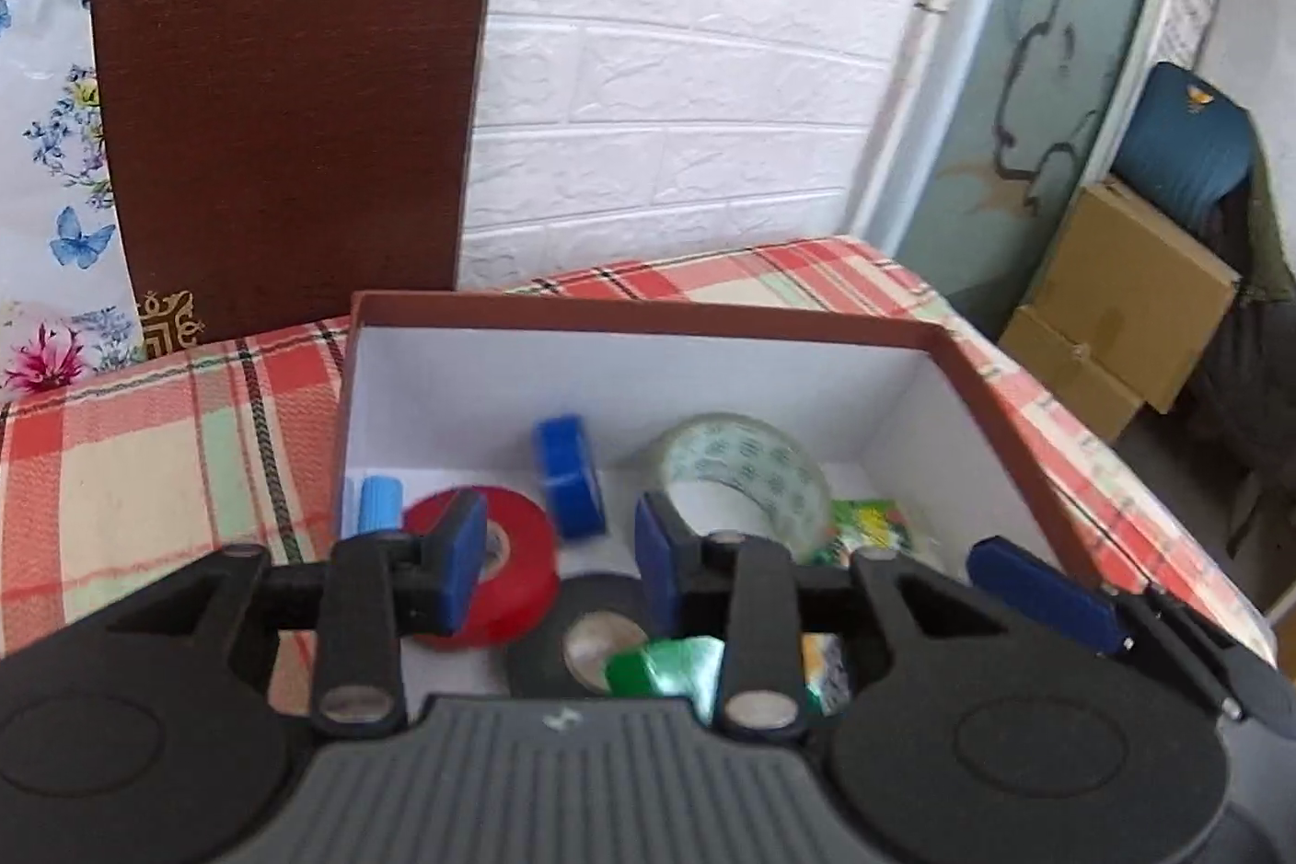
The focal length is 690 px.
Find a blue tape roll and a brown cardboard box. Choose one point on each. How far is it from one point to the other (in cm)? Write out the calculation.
Blue tape roll: at (572, 492), depth ≈ 26.8 cm
Brown cardboard box: at (1093, 397), depth ≈ 95.4 cm
Offset across the image ≈ 96.0 cm
Depth offset = 95.4 - 26.8 = 68.6 cm
Total distance = sqrt(offset across the image^2 + depth offset^2) = sqrt(96.0^2 + 68.6^2) = 118.0 cm
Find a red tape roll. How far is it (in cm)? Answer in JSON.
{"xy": [516, 592], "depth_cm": 24.1}
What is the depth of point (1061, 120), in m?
0.887
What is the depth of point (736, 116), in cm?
52.0
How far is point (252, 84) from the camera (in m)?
0.295
